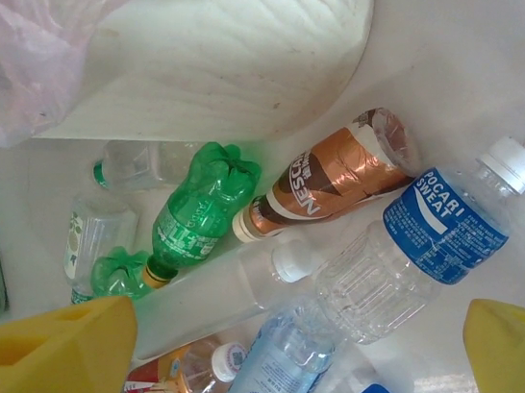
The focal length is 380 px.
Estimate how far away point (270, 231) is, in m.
0.313
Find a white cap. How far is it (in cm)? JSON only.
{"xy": [507, 159], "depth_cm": 21.1}
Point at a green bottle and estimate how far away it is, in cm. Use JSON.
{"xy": [197, 213], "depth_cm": 32.1}
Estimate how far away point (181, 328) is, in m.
0.329
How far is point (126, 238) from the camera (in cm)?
41.9
